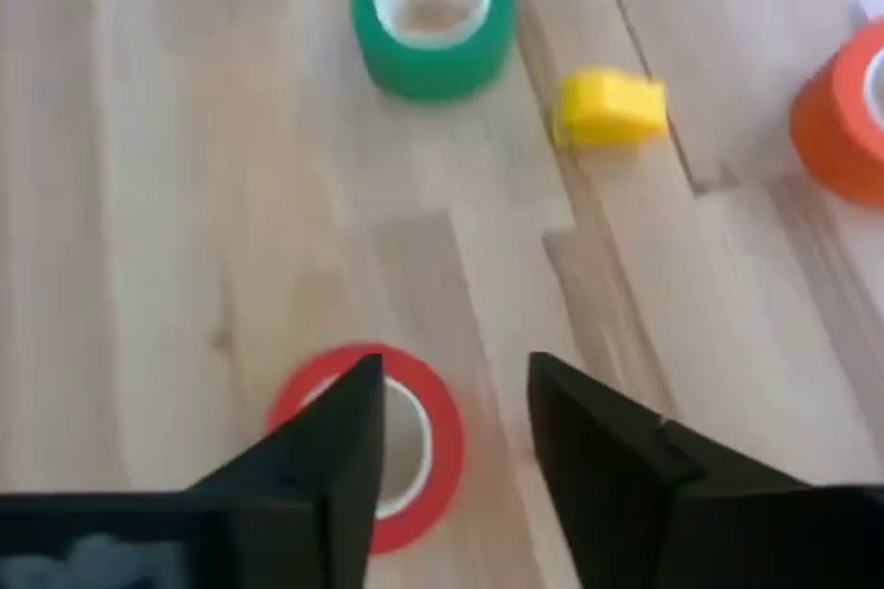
Question: To narrow the gap between the green tape roll seen at [426, 66] and the orange tape roll seen at [870, 152] by nudging only the orange tape roll seen at [870, 152], which side of the orange tape roll seen at [870, 152] do you touch, left or right, in the camera's view?
Answer: Right

Question: Which way would a fan aimed from the orange tape roll seen at [870, 152] at the green tape roll seen at [426, 66] push the air, right or left as seen by the camera?
Answer: Left

